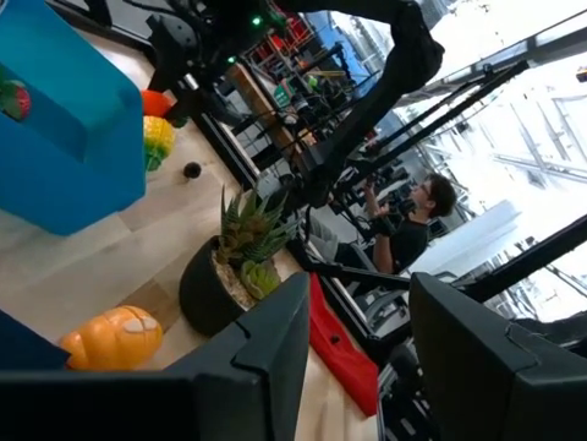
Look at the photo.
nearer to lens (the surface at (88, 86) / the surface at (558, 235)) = surface at (88, 86)
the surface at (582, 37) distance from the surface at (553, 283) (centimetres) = 267.0
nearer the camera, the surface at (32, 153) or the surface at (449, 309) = surface at (449, 309)
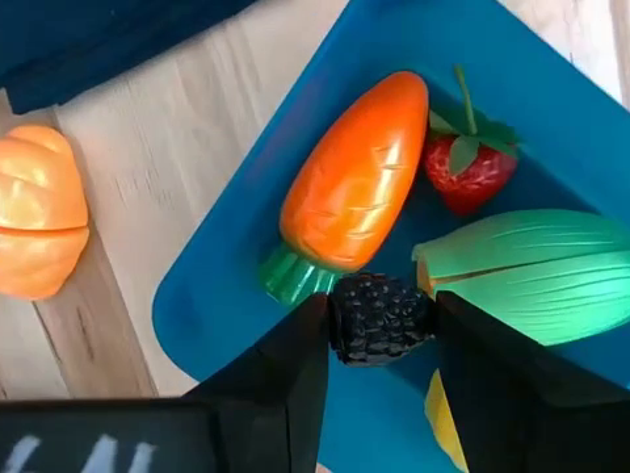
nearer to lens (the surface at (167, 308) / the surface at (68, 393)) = surface at (167, 308)
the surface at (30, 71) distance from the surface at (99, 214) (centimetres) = 6.0
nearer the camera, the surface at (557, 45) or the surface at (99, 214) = surface at (557, 45)
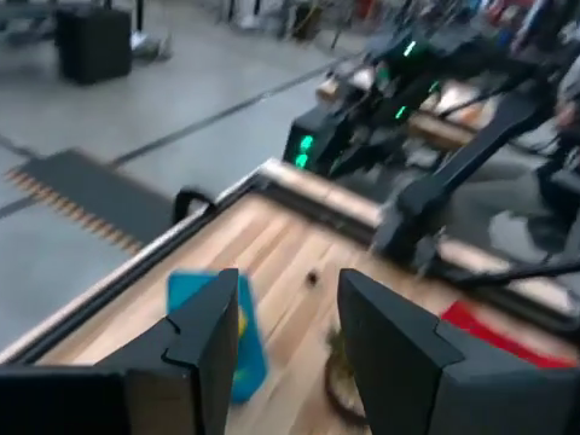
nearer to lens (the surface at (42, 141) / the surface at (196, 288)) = surface at (196, 288)
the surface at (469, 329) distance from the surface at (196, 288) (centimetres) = 49.6
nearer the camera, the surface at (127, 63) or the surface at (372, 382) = surface at (372, 382)
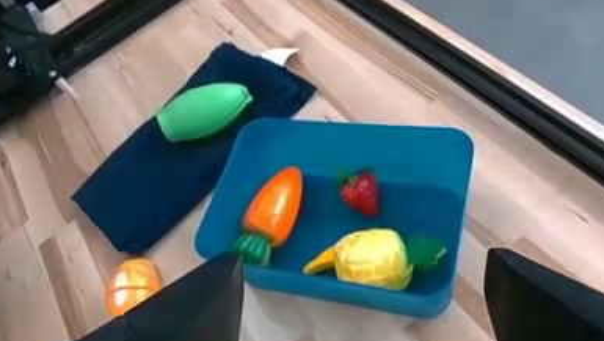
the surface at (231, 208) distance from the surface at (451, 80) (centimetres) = 23.2
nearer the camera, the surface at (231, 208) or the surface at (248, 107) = surface at (231, 208)
